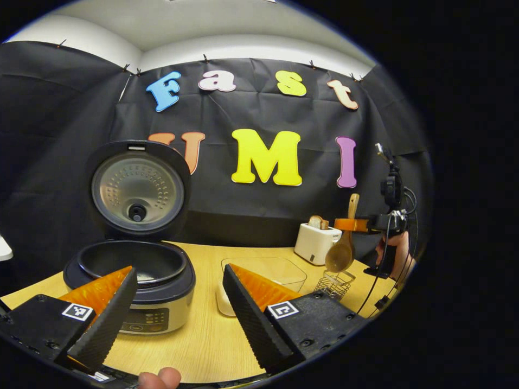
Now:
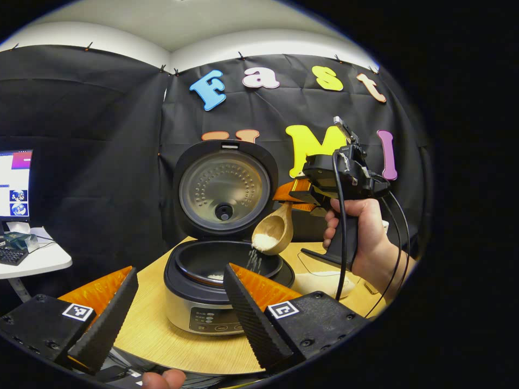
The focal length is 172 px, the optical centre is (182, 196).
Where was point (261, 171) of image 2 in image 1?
[172, 174]
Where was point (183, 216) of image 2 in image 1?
[98, 215]
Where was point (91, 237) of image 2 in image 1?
[36, 234]
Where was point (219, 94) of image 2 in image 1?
[173, 96]
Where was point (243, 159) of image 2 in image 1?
[153, 161]
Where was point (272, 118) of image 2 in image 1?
[220, 121]
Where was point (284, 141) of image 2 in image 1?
[229, 144]
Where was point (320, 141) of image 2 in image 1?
[268, 146]
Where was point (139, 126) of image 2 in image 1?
[89, 124]
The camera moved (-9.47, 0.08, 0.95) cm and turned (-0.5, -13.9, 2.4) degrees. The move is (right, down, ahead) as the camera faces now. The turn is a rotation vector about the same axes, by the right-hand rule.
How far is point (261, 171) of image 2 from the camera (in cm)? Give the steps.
Match in image 1: (172, 174)
Lens distortion: too large to triangulate
Estimated depth ≈ 29.9 cm
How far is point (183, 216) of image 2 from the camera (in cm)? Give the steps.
Match in image 1: (98, 215)
Lens distortion: too large to triangulate
Estimated depth ≈ 35.8 cm
